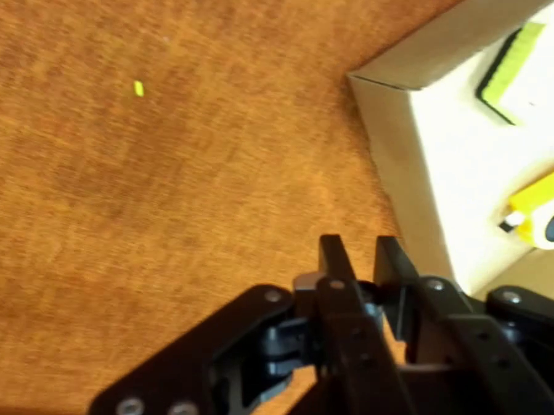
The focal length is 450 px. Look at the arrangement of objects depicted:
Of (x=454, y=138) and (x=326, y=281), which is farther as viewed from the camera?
(x=454, y=138)

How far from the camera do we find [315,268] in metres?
0.298

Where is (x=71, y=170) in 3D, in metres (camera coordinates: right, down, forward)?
(-0.095, -0.017, 0.212)

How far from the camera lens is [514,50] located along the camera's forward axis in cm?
27.4

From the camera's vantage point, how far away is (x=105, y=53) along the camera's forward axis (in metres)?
0.199

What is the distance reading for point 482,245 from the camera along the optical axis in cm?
35.5

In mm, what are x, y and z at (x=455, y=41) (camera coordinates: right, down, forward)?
(88, -82, 224)

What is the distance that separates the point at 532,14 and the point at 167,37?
17.0 cm

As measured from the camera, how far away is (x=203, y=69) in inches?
8.58

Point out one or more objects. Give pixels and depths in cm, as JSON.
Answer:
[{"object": "yellow-green sponge", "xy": [512, 62], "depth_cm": 27.3}, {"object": "cardboard box", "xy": [407, 167], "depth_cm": 24.4}, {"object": "yellow box", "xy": [549, 191], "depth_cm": 33.0}]

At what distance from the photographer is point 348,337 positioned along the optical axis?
9.6 cm

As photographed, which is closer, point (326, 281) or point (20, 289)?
point (326, 281)

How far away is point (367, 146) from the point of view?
0.276 m

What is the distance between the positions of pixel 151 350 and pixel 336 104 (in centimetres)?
18.4

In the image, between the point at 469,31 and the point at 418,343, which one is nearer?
the point at 418,343

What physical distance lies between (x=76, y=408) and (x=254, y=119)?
0.204 metres

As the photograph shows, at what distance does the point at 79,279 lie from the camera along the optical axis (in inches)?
9.36

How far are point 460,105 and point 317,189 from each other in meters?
0.108
